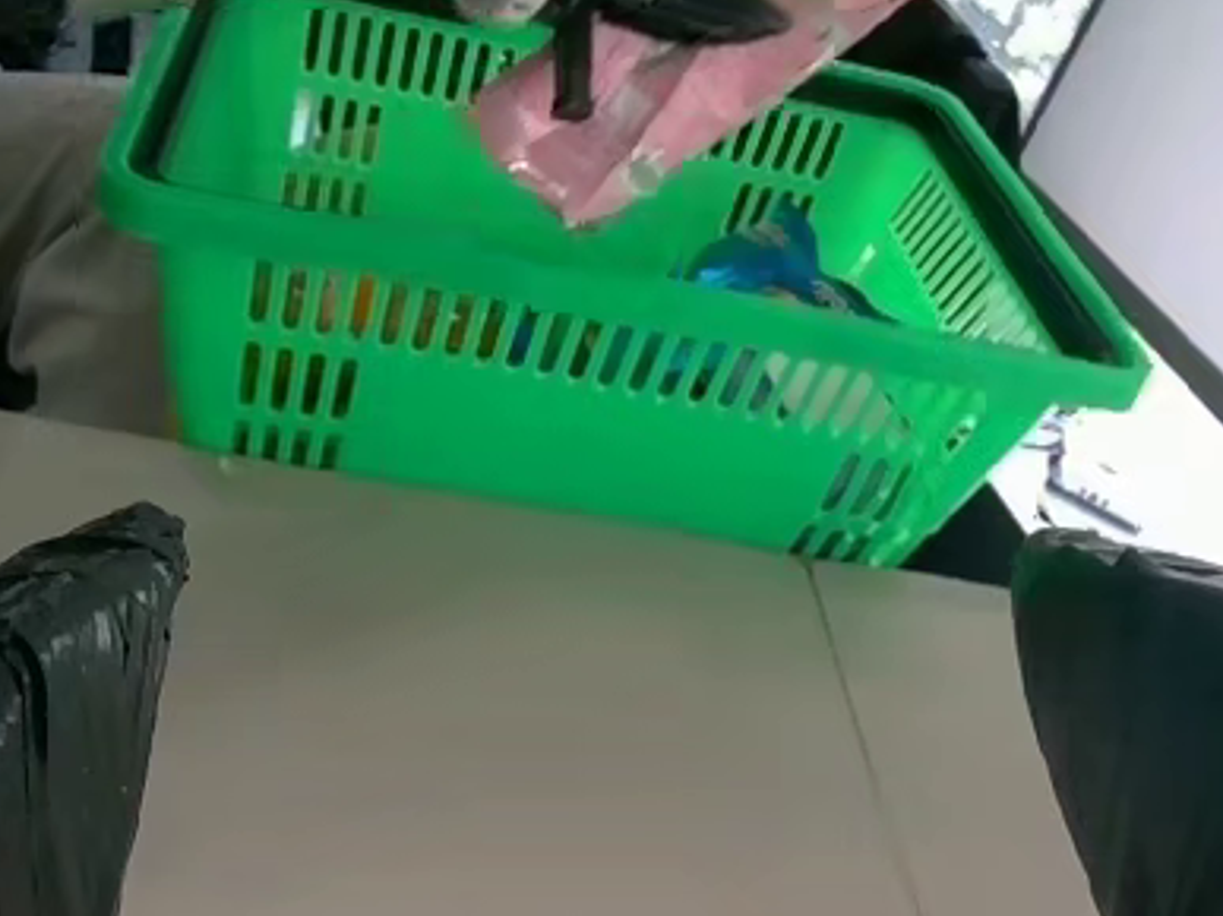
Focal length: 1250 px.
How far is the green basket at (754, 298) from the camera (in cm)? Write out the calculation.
Real size ≈ 35.9 cm
Opposite edges: (106, 182), (1145, 368)
Size in the image = √((1145 − 106)² + (368 − 182)²) = 1056 px
Depth = focal length × real size / size in the image = 1250 × 35.9 / 1056 = 42.5 cm
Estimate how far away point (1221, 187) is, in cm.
89.8
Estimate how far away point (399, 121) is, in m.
0.66
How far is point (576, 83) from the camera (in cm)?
38.4
